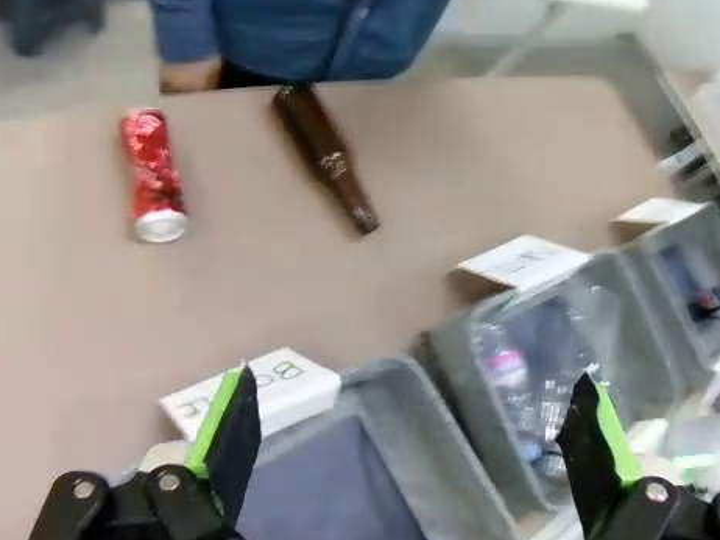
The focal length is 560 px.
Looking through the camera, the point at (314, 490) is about 0.455 m away.
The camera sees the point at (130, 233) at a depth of 0.478 m.
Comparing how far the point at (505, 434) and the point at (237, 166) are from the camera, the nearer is the point at (505, 434).
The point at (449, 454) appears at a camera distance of 0.447 m.
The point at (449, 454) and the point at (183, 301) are 0.260 m apart.
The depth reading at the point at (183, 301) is 0.467 m.
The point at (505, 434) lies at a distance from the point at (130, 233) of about 0.373 m.
